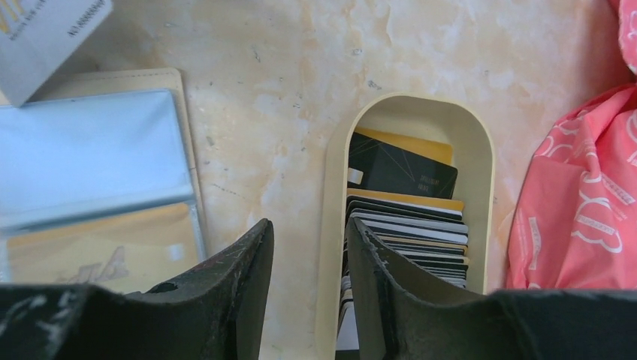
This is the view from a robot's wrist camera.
1. Estimate the true distance between the surface at (203, 121) and the surface at (283, 46). I need it in centimetres. Roughly is fine. Say it as you would aloud.
Seven centimetres.
2. How far does the surface at (261, 104) lie from the point of view of this shot (centimetres)? Roughly is fine. Say it as you would aloud.
Twenty centimetres.
3. In the actual world, the surface at (313, 211) is how far from the surface at (576, 76) (centimetres)? Roughly is fine. Say it as you would aloud.
Twenty-six centimetres.
